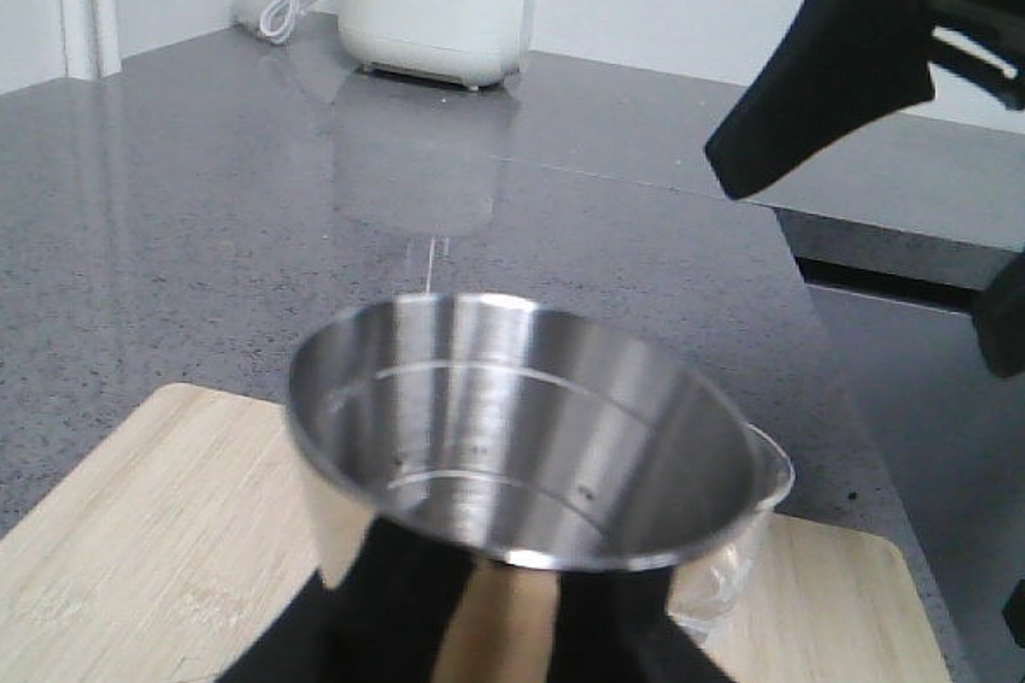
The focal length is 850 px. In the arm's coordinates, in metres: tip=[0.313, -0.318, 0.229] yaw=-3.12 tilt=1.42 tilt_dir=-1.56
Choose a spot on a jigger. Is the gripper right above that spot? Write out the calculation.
Jigger: pixel (497, 445)
Spot straight below the gripper: (470, 611)
Offset right in the image ≈ 0.001 m
Offset up in the image ≈ 0.004 m
Image right, in the arm's axes = (cos(yaw), sin(yaw)) = (cos(-3.12), sin(-3.12)) = (-1.000, -0.022)
Image up, in the arm's axes = (-sin(yaw), cos(yaw)) = (0.022, -1.000)
Move = offset right × image right + offset up × image up = 0.001 × (-1.000, -0.022) + 0.004 × (0.022, -1.000) = (-0.001, -0.004) m
New position = tip + move = (0.313, -0.318) + (-0.001, -0.004) = (0.312, -0.322) m
Length of the move = √((-0.001)² + (-0.004)²) = 0.004 m
Lined up (within 0.02 m)? 0.004 < 0.02, so yes
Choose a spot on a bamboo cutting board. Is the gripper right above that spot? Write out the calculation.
Bamboo cutting board: pixel (133, 585)
Spot straight below the gripper: (470, 611)
Offset right in the image ≈ -0.085 m
Offset up in the image ≈ 0.096 m
Image right, in the arm's axes = (cos(yaw), sin(yaw)) = (cos(-3.12), sin(-3.12)) = (-1.000, -0.022)
Image up, in the arm's axes = (-sin(yaw), cos(yaw)) = (0.022, -1.000)
Move = offset right × image right + offset up × image up = -0.085 × (-1.000, -0.022) + 0.096 × (0.022, -1.000) = (0.087, -0.094) m
New position = tip + move = (0.313, -0.318) + (0.087, -0.094) = (0.400, -0.412) m
Length of the move = √(0.087² + (-0.094)²) = 0.128 m
Lined up (within 0.02 m)? 0.128 ≥ 0.02, so no
